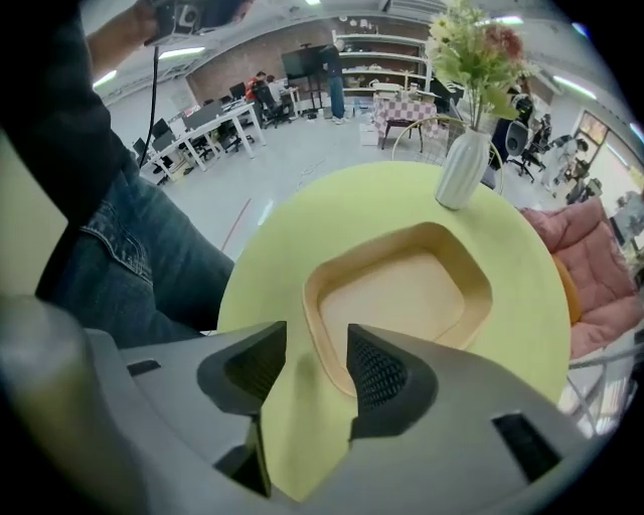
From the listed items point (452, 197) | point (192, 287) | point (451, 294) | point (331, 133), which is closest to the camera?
point (451, 294)

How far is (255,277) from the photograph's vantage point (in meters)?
0.184

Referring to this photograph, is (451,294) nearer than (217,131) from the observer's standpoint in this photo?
Yes

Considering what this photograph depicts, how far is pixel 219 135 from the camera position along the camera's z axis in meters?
2.346

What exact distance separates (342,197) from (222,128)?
139.65 inches

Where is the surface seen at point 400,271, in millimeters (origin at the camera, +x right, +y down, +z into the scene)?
(94, 22, 159)

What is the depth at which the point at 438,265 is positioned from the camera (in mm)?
153

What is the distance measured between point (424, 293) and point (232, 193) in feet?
6.540

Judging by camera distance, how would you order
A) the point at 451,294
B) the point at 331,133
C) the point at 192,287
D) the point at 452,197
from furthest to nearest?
the point at 331,133 → the point at 192,287 → the point at 452,197 → the point at 451,294

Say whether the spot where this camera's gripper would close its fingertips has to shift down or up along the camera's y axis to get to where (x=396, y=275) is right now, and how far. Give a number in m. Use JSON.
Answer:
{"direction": "up", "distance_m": 0.026}

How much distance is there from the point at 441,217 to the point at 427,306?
13.8cm

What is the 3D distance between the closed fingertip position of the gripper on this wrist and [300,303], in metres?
0.053

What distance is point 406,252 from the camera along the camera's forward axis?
16.9cm

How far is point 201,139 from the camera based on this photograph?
2.321 metres

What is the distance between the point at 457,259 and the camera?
5.02 inches

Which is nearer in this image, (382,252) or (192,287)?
(382,252)

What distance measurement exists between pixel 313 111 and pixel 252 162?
2933 millimetres

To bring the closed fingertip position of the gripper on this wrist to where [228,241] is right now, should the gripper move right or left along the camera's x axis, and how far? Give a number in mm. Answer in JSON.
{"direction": "left", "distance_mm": 768}

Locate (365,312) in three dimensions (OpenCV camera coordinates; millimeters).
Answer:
(48, 62, 145)

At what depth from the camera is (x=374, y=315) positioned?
141mm

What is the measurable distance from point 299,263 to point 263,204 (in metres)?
1.401

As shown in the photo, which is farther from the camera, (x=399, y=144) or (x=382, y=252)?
(x=399, y=144)

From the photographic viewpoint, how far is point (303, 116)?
3214 millimetres

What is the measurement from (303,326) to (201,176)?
3.225 meters

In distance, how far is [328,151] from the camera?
181.9cm

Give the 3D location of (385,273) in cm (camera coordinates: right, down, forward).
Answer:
(7.6, 2.5, 16.2)

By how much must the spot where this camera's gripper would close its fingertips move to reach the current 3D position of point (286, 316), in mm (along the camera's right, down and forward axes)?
(-27, 16, 46)
